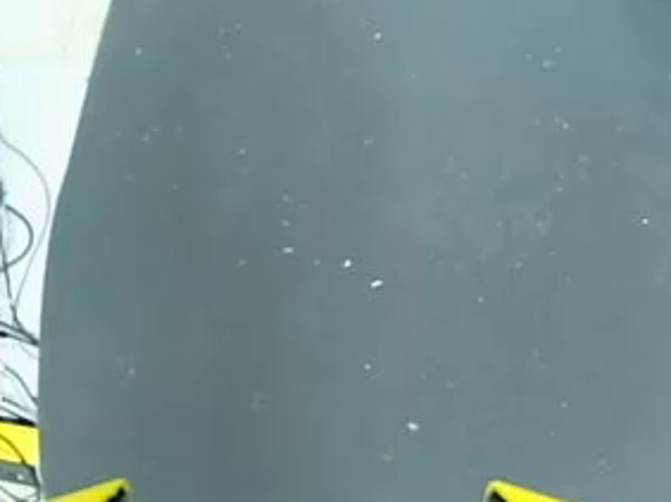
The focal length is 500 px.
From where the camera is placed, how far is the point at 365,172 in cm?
33.5

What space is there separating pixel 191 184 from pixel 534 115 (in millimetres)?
267

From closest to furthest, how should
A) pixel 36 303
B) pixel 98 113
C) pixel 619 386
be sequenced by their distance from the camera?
pixel 98 113 → pixel 619 386 → pixel 36 303

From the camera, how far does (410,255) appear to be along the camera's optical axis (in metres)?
0.331

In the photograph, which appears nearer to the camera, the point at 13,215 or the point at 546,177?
the point at 546,177

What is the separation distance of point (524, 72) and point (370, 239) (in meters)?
0.202

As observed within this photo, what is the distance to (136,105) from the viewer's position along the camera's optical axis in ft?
1.043

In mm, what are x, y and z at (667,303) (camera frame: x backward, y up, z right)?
(-368, -38, 293)

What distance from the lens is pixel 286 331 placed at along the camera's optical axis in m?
0.308

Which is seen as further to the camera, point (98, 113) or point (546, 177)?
point (546, 177)

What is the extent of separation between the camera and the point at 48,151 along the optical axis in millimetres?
932

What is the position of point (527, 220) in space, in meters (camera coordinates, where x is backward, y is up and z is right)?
(-0.352, 0.025, 0.142)

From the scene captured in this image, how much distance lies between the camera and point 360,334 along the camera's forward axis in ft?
1.037

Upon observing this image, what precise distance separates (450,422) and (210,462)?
161 millimetres

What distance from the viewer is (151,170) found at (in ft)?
1.023

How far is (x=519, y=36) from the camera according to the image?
38.3 cm

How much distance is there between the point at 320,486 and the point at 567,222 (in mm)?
265

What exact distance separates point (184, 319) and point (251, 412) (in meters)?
0.072

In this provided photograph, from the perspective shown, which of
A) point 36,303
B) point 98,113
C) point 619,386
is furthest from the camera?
point 36,303

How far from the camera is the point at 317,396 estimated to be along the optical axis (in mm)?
305

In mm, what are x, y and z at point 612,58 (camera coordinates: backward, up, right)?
(-404, 191, 268)

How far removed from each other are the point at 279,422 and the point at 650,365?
1.017 ft
